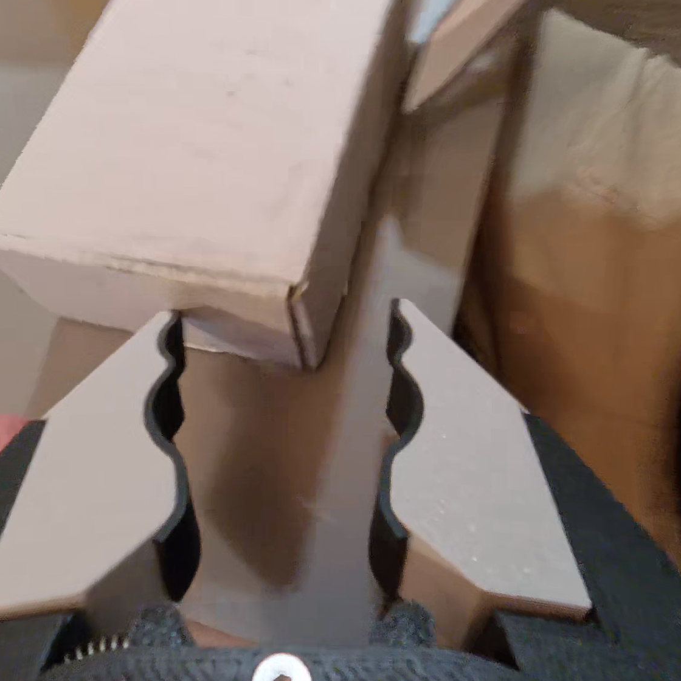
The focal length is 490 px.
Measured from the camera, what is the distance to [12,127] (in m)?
0.233

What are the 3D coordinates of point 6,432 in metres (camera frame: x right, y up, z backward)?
(-0.124, -0.034, -0.167)

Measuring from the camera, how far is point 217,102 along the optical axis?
0.157m

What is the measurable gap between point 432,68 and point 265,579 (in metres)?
0.184

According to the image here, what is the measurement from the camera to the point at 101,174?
14.6cm

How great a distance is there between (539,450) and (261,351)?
0.103 meters

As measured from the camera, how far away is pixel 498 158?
0.292 metres

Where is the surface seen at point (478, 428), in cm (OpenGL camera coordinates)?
(2.4, -1.6, -9.2)

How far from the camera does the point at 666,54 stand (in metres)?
1.249

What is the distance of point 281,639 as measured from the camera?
14.0 cm

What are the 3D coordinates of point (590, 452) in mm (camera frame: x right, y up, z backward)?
(113, -53, -238)

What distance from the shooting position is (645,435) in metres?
0.234

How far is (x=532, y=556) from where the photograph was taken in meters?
0.070

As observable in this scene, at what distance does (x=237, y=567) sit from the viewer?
0.487ft
